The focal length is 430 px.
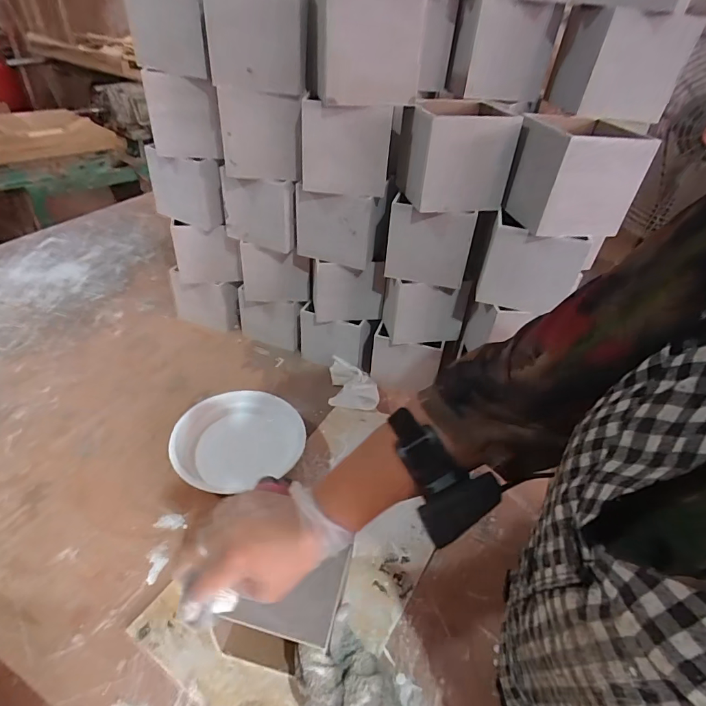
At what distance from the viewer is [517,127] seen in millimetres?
501

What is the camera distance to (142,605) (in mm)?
473

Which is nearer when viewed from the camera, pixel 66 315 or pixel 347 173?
pixel 347 173

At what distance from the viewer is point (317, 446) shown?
0.642 metres

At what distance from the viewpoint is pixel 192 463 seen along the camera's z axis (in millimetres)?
559

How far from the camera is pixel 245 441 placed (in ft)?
2.064

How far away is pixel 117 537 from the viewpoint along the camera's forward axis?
1.735ft

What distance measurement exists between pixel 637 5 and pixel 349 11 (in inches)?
12.16

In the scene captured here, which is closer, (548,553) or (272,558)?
(548,553)

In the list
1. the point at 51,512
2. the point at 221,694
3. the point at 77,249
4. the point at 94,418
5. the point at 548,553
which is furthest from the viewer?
the point at 77,249

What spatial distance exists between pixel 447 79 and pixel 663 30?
0.256 meters

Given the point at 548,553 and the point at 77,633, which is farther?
the point at 77,633

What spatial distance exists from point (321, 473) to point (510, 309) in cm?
34.3

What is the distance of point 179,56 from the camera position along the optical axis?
625 mm

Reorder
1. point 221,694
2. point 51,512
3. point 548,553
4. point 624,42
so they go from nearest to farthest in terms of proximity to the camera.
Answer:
1. point 548,553
2. point 221,694
3. point 624,42
4. point 51,512

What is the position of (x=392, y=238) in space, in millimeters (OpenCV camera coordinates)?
(54, -158, 593)

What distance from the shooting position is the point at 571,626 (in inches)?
8.91

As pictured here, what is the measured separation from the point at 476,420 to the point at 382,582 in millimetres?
275

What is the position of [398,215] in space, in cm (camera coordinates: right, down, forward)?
(6.1, -18.3, 57.4)

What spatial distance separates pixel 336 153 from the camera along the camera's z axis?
556 millimetres

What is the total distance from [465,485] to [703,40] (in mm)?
547

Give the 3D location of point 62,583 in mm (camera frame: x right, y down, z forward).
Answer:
(-326, 258, 483)

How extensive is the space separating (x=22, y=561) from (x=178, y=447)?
20.3cm
